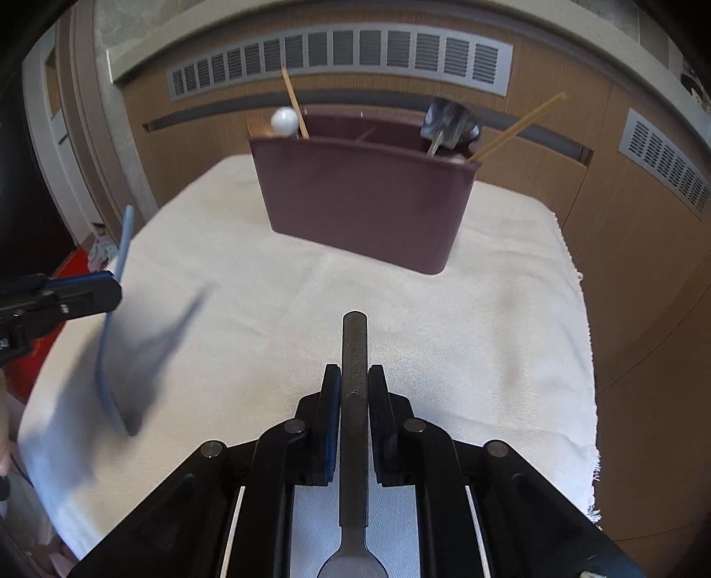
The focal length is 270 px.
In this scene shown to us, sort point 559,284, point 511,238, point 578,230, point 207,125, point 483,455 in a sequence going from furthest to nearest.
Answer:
point 207,125, point 578,230, point 511,238, point 559,284, point 483,455

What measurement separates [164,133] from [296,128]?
52.1cm

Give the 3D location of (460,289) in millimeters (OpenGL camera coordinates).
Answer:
(88, 10, -215)

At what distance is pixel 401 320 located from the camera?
19.6 centimetres

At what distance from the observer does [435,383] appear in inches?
6.47

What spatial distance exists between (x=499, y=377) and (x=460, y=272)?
10.1 centimetres

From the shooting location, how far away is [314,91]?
1.040ft

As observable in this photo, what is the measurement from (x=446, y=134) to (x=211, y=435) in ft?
0.895

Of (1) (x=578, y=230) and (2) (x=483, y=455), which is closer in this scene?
(2) (x=483, y=455)

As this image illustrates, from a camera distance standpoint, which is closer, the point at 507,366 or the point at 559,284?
the point at 507,366

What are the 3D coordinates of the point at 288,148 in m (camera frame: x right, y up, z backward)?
(-0.049, 0.116, -0.180)

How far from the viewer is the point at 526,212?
0.288 m

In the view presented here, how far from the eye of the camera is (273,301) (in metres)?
0.208

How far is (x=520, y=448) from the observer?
12.7 centimetres

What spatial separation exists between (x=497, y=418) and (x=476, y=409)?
1.6 cm

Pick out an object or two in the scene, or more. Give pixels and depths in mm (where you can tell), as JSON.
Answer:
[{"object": "white cloth", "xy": [488, 312], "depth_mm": 197}, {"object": "blue spoon", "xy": [101, 366]}, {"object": "metal spoon", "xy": [353, 355], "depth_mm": 125}, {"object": "caddy", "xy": [369, 200], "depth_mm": 192}]

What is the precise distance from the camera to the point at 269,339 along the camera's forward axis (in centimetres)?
18.7

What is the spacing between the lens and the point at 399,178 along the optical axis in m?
0.169
